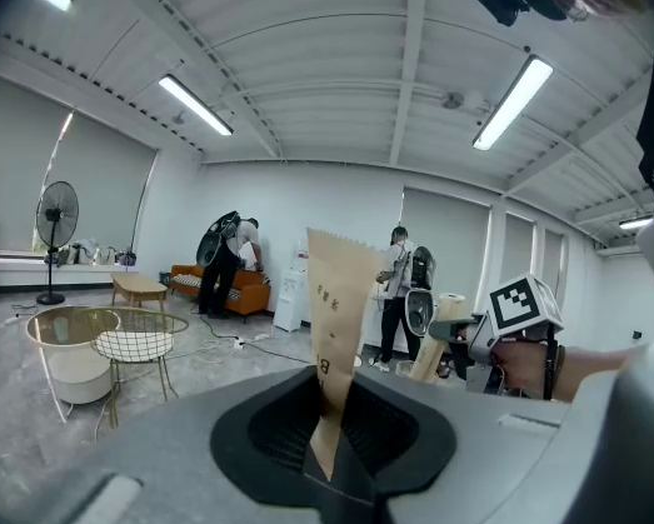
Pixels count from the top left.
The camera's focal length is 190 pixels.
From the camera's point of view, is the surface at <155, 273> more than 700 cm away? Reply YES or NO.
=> NO
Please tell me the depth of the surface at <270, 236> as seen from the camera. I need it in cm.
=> about 324.8 cm
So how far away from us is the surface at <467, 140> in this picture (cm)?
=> about 192.4 cm
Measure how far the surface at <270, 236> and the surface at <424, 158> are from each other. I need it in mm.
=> about 2856 mm
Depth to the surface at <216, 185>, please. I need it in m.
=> about 3.607 m
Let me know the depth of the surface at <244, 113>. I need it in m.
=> about 2.083 m
